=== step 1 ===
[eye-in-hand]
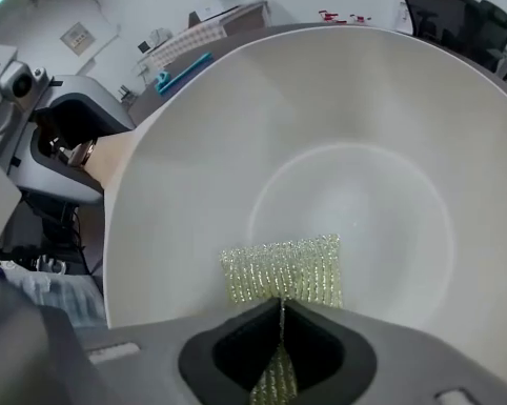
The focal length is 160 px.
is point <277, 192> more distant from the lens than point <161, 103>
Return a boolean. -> false
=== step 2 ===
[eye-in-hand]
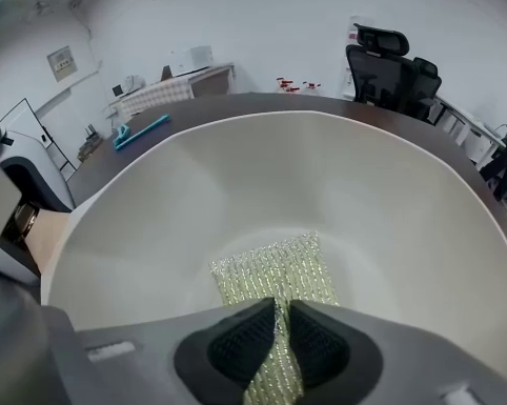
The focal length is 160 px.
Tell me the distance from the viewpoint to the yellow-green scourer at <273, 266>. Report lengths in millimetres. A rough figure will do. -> 121 mm
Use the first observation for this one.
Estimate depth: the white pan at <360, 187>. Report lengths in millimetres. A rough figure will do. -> 130 mm
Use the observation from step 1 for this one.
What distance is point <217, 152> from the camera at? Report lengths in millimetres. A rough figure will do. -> 141 mm
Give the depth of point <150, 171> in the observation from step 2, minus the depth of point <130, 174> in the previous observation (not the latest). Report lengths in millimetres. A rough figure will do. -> 25 mm
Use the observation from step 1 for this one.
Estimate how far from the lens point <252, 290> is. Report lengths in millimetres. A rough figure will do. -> 116 mm
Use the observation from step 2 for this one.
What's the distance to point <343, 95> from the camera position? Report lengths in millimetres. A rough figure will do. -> 1628 mm
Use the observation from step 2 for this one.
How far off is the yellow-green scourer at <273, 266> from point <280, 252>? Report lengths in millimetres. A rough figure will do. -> 12 mm
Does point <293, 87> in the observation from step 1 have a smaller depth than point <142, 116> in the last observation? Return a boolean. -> true
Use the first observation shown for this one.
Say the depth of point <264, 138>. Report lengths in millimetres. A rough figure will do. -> 154 mm
